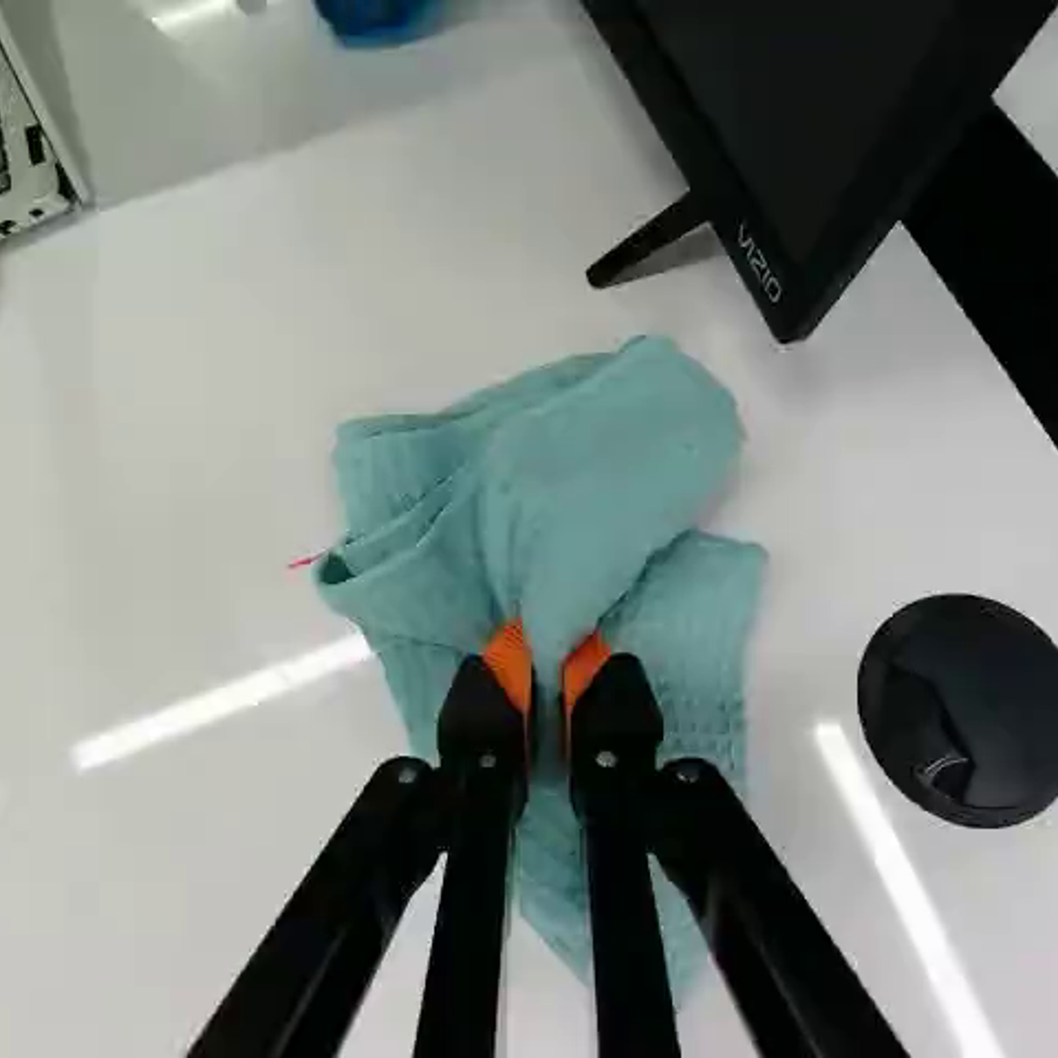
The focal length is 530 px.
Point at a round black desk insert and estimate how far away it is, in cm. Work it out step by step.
Position in the image: (968, 706)
Edge pixels: (970, 596), (970, 827)
Size in pixels = 827 − 596 = 231 px
Real size ≈ 9.0 cm
Distance from the camera = focal length × real size ÷ size in pixels = 530 × 9.0 ÷ 231 = 20.6 cm
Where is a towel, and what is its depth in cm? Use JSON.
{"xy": [589, 488], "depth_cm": 17.3}
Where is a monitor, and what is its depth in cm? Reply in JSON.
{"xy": [832, 113], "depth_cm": 14.1}
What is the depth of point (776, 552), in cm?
22.5
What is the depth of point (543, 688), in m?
0.147
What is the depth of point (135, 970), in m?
0.193
